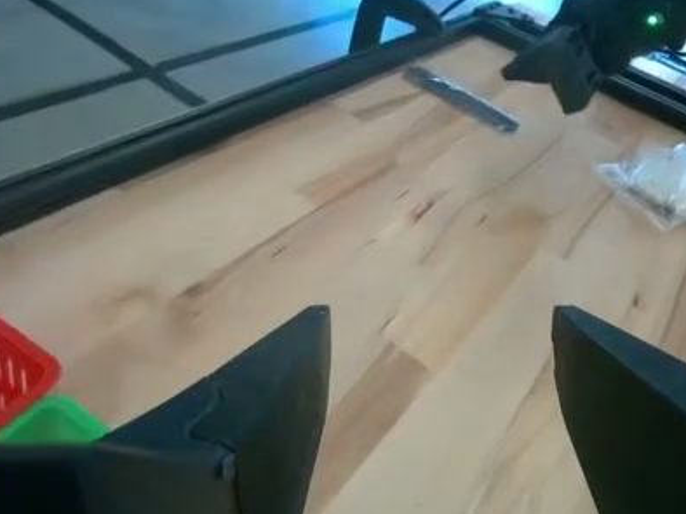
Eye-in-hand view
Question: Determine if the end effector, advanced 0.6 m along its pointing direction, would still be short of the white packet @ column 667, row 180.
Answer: No

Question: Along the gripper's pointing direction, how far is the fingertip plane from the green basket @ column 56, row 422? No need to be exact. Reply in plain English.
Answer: Around 0.05 m forward.

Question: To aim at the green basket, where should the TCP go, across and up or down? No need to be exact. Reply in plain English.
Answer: Move 0.12 m to the left and 0.07 m down to align with the green basket.

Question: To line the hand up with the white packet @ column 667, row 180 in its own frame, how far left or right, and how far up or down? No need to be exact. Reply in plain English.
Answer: The in-plane displacement from the gripper axis to the white packet @ column 667, row 180 amounts to 0.22 m to the right and 0.07 m down.

